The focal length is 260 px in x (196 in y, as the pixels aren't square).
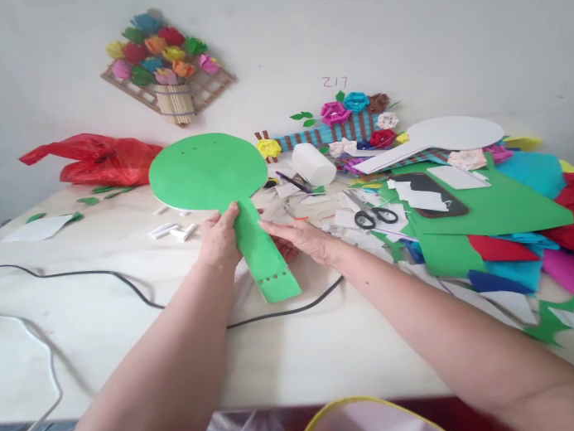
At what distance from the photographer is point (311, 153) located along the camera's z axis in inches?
25.12

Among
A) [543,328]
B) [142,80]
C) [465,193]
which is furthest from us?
[142,80]

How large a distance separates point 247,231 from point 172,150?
0.245 m

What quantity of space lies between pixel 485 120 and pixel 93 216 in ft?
3.080

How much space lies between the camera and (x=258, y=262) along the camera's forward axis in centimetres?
34.5

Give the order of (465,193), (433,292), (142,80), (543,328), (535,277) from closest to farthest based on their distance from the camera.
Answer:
(433,292)
(543,328)
(535,277)
(465,193)
(142,80)

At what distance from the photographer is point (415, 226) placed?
0.427m

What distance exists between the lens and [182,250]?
1.401 ft

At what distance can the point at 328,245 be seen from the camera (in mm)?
320

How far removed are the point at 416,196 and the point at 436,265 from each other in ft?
0.591

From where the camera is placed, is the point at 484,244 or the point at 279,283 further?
the point at 484,244

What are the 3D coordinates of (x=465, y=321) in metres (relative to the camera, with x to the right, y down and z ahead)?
(0.153, 0.120, 0.236)

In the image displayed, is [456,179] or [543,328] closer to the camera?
[543,328]

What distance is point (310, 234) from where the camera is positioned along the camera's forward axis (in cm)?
32.6

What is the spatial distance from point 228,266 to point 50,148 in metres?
0.653

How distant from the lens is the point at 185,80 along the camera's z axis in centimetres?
58.1

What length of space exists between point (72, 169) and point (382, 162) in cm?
76.1

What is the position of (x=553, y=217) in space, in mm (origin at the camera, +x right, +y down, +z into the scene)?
(409, 4, 408)

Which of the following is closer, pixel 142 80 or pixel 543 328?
pixel 543 328

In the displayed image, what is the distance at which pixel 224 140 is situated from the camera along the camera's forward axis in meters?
0.439

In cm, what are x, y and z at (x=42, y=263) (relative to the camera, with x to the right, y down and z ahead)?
(-39.4, 10.1, 41.8)

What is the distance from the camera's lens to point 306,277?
369 millimetres

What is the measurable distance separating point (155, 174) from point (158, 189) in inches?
1.48
